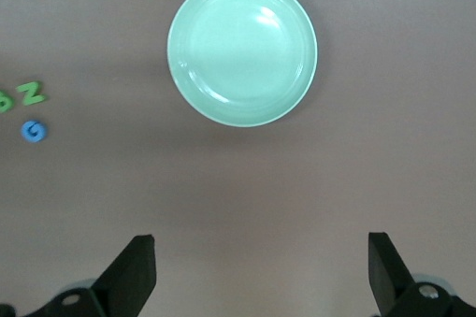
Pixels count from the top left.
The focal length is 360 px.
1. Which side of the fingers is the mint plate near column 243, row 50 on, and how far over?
4 centimeters left
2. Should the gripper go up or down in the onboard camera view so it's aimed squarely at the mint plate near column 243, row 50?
up
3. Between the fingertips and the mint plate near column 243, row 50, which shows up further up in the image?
the mint plate near column 243, row 50
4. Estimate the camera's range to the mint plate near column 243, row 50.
50 centimeters
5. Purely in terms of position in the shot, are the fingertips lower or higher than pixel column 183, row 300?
higher
